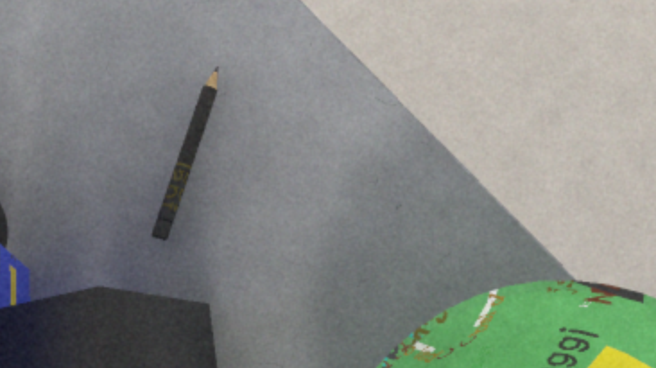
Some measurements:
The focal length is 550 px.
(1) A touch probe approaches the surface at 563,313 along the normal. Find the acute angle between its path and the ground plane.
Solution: 30 deg
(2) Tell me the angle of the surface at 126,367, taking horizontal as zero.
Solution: 90 deg
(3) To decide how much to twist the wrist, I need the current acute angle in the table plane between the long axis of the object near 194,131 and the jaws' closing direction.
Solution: 78 deg
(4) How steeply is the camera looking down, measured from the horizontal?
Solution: 76 deg
